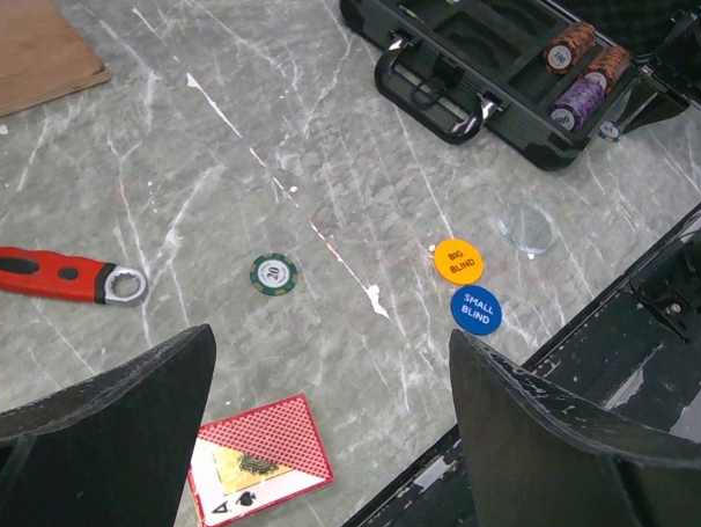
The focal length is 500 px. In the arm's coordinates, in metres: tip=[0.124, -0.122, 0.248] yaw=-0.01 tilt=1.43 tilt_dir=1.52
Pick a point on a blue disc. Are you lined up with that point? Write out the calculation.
Blue disc: at (476, 307)
Where the gripper would land if lowered vertically: (260, 469)
Error right in the picture ≈ 0.181 m
Error up in the picture ≈ 0.151 m
Picture right, in the arm's axes = (cos(yaw), sin(yaw)) = (cos(-0.01), sin(-0.01)) = (1.000, -0.010)
Picture up, in the arm's axes = (-sin(yaw), cos(yaw)) = (0.010, 1.000)
Move = error right × picture right + error up × picture up = 0.181 × (1.000, -0.010) + 0.151 × (0.010, 1.000) = (0.183, 0.149) m
Target = tip + move = (0.124, -0.122) + (0.183, 0.149) = (0.307, 0.027) m
Length of the move = √(0.183² + 0.149²) = 0.236 m
Lined up (within 0.02 m)? 0.236 ≥ 0.02, so no
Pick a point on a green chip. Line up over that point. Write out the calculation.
Green chip: at (271, 271)
Where the gripper would land if lowered vertically: (260, 469)
Error right in the picture ≈ -0.006 m (measured in the arm's xy plane; from this camera angle, the point appears right of the landing spot)
Error up in the picture ≈ 0.162 m
Picture right, in the arm's axes = (cos(yaw), sin(yaw)) = (cos(-0.01), sin(-0.01)) = (1.000, -0.010)
Picture up, in the arm's axes = (-sin(yaw), cos(yaw)) = (0.010, 1.000)
Move = error right × picture right + error up × picture up = -0.006 × (1.000, -0.010) + 0.162 × (0.010, 1.000) = (-0.004, 0.162) m
Target = tip + move = (0.124, -0.122) + (-0.004, 0.162) = (0.120, 0.040) m
Length of the move = √((-0.004)² + 0.162²) = 0.162 m
Lined up to begin with (within 0.02 m)? 0.162 ≥ 0.02, so no
